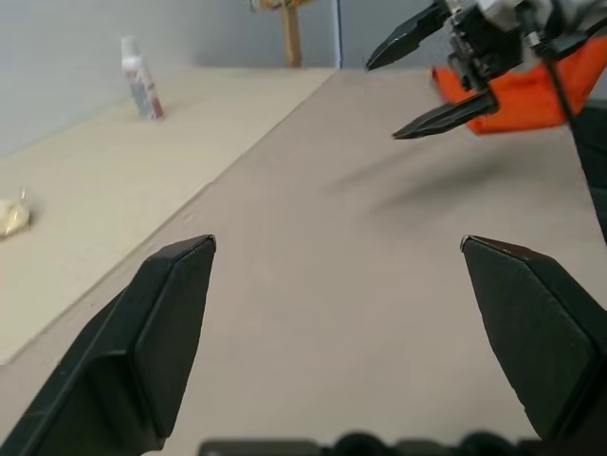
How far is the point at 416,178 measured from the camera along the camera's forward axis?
38.3cm

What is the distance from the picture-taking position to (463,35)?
284mm

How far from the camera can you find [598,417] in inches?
2.38

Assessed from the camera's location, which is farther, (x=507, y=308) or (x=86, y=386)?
(x=507, y=308)

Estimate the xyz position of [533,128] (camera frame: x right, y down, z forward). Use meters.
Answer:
(0.278, -0.119, 0.446)

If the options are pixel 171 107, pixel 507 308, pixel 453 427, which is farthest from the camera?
pixel 171 107

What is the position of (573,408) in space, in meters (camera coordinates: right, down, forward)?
(0.047, 0.031, 0.063)

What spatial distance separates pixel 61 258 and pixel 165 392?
340 millimetres

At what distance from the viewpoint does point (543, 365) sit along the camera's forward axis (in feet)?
0.227

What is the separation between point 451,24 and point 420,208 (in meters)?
0.150

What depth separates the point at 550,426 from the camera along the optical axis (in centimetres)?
6.8

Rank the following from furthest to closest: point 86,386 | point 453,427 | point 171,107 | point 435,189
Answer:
point 171,107 > point 435,189 > point 453,427 > point 86,386

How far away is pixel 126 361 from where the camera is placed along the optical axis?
0.059 m

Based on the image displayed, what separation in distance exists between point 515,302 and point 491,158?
37.0 cm

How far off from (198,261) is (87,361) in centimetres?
3.4

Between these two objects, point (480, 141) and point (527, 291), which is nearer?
point (527, 291)

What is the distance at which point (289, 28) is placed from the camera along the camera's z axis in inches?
31.10

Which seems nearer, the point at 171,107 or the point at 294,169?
the point at 294,169

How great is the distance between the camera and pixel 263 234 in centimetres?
34.3

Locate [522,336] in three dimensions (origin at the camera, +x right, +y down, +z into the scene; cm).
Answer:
(4.5, 2.3, 7.6)

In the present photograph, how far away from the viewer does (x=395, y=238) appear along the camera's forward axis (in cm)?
31.3

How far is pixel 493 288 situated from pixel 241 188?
35.2cm

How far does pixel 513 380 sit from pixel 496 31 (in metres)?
0.280
